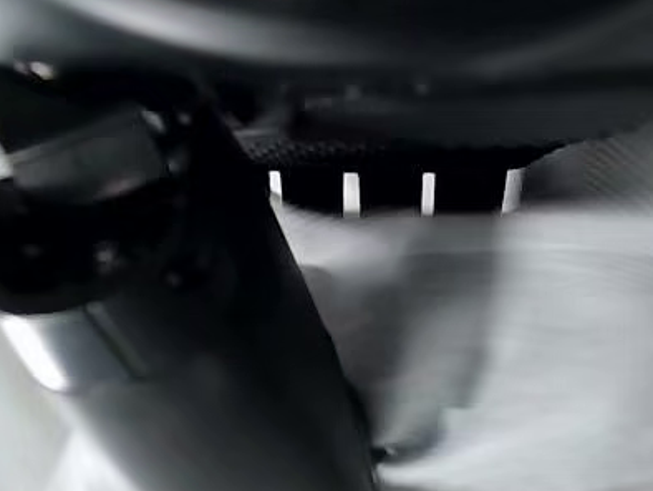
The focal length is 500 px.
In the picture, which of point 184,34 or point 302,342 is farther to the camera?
point 302,342

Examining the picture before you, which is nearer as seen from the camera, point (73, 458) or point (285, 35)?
point (285, 35)

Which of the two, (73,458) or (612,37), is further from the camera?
(73,458)

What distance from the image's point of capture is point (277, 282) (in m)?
0.068

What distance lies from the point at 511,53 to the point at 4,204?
57 millimetres

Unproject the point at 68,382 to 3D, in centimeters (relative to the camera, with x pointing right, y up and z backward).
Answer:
(-3.2, -1.7, -6.1)

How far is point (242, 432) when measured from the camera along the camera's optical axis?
70 millimetres

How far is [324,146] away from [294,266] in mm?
17

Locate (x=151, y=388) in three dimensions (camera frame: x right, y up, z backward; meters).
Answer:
(-0.022, -0.018, -0.062)

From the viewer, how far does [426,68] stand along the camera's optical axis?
4.9 cm

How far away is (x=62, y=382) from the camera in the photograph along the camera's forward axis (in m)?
0.061

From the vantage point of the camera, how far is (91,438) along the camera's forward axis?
0.070m

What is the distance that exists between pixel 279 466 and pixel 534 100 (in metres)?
0.062

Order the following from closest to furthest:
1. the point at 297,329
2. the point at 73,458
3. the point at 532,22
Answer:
1. the point at 532,22
2. the point at 297,329
3. the point at 73,458

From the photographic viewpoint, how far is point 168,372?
61 mm

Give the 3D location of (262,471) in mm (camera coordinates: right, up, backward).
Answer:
(-10, -35, -75)

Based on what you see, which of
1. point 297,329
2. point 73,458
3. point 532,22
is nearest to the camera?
point 532,22

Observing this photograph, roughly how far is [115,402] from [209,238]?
0.99 inches

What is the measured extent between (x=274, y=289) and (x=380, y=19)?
3.6 centimetres

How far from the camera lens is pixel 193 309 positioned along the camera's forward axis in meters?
0.059

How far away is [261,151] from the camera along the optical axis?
97 mm

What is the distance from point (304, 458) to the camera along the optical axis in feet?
0.256
